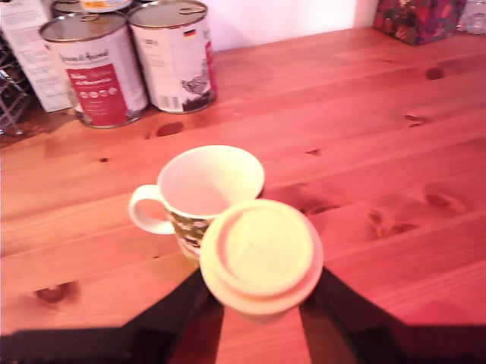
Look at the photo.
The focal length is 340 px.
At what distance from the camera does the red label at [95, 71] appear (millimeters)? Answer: 411 mm.
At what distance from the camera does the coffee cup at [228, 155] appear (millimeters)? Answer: 265 mm.
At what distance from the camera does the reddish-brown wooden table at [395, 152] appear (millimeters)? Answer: 399 mm.
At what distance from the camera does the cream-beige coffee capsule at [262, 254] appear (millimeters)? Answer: 94 mm.
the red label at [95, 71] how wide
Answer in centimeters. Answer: 5.4 cm.
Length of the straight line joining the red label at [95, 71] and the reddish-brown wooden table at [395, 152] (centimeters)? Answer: 36.6 cm.
